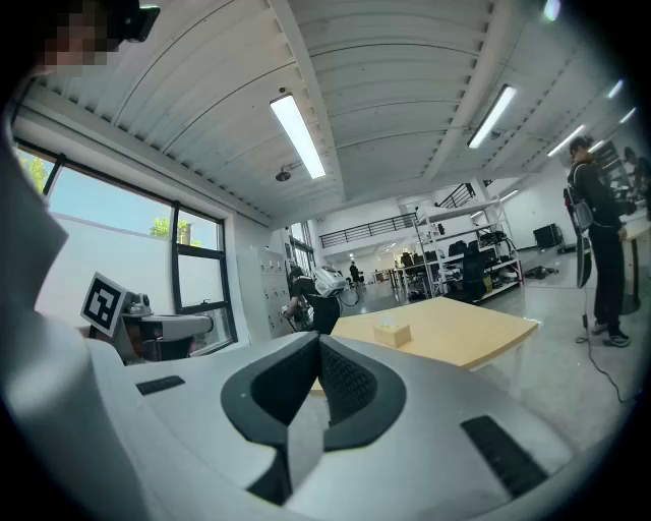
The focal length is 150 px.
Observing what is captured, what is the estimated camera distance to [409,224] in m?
4.90

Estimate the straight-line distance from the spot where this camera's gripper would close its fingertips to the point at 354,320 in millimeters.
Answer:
1272

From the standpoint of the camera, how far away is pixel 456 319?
690 millimetres

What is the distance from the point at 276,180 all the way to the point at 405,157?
2171mm

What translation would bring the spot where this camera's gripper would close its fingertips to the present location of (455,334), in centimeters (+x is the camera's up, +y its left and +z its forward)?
(-29.9, -62.6, 44.6)

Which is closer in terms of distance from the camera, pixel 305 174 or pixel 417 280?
pixel 305 174

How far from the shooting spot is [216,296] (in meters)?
2.09

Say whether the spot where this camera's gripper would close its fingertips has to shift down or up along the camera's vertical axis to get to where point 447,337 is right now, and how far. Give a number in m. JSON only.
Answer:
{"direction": "down", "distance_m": 0.308}

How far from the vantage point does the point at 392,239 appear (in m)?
4.90

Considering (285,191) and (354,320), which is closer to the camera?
(354,320)

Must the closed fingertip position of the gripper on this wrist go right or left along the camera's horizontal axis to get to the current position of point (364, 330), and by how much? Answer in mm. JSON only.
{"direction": "right", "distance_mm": 286}

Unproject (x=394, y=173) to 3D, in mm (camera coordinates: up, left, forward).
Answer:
(1641, -1342, 2565)

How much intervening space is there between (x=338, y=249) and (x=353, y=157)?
3.34 meters

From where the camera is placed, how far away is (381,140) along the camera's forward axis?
1.76m

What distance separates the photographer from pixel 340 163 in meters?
2.15

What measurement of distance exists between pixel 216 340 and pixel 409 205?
661.7 centimetres

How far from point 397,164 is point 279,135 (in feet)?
6.60

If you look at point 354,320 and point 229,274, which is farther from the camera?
point 229,274

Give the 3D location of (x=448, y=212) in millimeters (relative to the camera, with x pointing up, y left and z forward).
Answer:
(830, -2176, 2206)

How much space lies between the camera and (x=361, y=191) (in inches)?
117.70

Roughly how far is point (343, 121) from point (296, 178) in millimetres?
1138

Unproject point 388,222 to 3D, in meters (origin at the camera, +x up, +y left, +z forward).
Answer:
(1.267, -2.189, 4.940)

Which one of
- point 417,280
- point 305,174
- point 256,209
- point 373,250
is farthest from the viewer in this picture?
point 373,250

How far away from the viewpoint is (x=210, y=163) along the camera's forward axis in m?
1.49

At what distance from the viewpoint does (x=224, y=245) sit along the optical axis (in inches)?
92.88

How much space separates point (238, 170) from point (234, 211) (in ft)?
2.79

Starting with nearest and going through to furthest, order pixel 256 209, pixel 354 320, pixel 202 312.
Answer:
pixel 354 320 → pixel 202 312 → pixel 256 209
